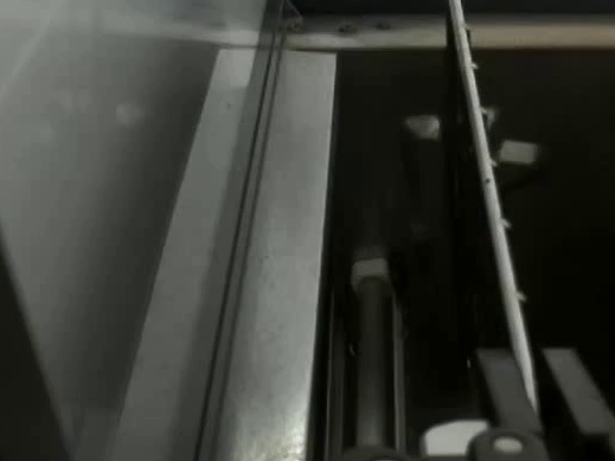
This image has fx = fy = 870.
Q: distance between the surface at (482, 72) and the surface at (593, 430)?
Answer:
About 0.229 m apart.
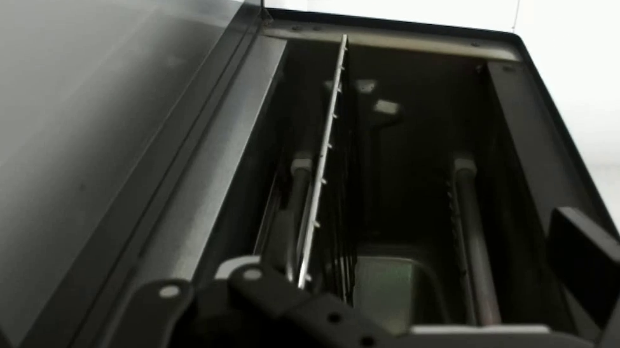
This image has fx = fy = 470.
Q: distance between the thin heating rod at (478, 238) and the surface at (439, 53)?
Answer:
About 0.125 m apart.
